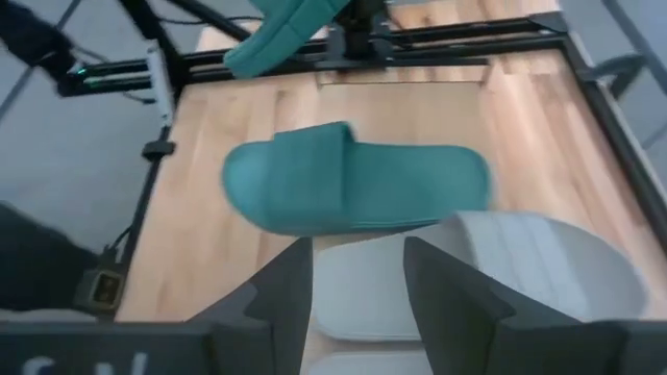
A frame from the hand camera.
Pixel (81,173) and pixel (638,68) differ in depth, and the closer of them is pixel (638,68).
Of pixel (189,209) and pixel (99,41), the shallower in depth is pixel (189,209).
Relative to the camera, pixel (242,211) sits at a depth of 329mm.
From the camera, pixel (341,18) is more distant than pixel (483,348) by 528mm.
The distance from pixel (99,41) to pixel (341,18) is 2474mm.
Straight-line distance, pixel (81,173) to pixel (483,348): 2086mm.
